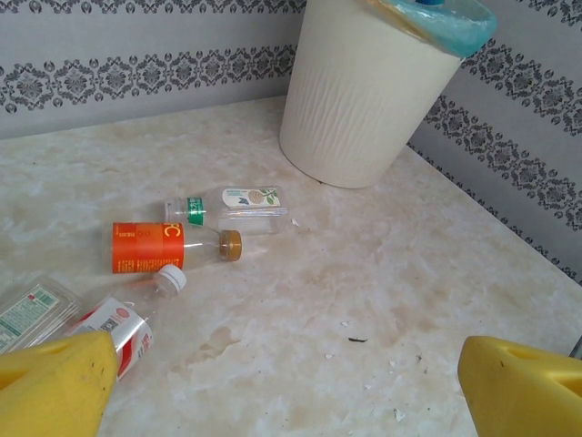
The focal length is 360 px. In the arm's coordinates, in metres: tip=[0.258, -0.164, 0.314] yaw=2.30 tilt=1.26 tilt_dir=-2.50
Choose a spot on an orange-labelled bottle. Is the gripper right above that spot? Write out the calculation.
Orange-labelled bottle: at (150, 248)
Spot straight below the gripper: below the picture
Offset right in the picture ≈ -0.092 m
Offset up in the picture ≈ 0.215 m
Picture right, in the arm's axes = (cos(yaw), sin(yaw)) = (cos(2.30), sin(2.30)) = (-0.666, 0.746)
Picture up, in the arm's axes = (-sin(yaw), cos(yaw)) = (-0.746, -0.666)
Move = offset right * picture right + offset up * picture up = -0.092 * (-0.666, 0.746) + 0.215 * (-0.746, -0.666) = (-0.099, -0.212) m
New position = tip + move = (0.258, -0.164) + (-0.099, -0.212) = (0.159, -0.376) m
Length of the move = sqrt((-0.099)^2 + (-0.212)^2) = 0.234 m
Lined up (within 0.02 m)? 0.234 >= 0.02, so no
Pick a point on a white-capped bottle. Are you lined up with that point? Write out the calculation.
White-capped bottle: at (128, 319)
Spot straight below the gripper: below the picture
Offset right in the picture ≈ -0.089 m
Offset up in the picture ≈ 0.127 m
Picture right, in the arm's axes = (cos(yaw), sin(yaw)) = (cos(2.30), sin(2.30)) = (-0.666, 0.746)
Picture up, in the arm's axes = (-sin(yaw), cos(yaw)) = (-0.746, -0.666)
Move = offset right * picture right + offset up * picture up = -0.089 * (-0.666, 0.746) + 0.127 * (-0.746, -0.666) = (-0.035, -0.151) m
New position = tip + move = (0.258, -0.164) + (-0.035, -0.151) = (0.223, -0.315) m
Length of the move = sqrt((-0.035)^2 + (-0.151)^2) = 0.155 m
Lined up (within 0.02 m)? 0.155 >= 0.02, so no
